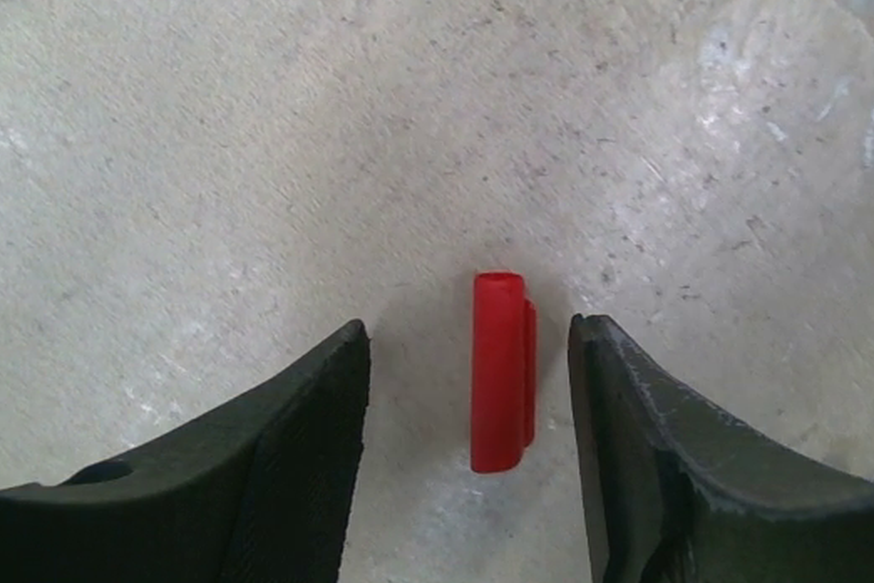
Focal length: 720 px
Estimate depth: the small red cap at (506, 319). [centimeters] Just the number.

15.3

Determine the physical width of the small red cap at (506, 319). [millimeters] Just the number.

14

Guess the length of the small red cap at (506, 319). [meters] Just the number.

0.042

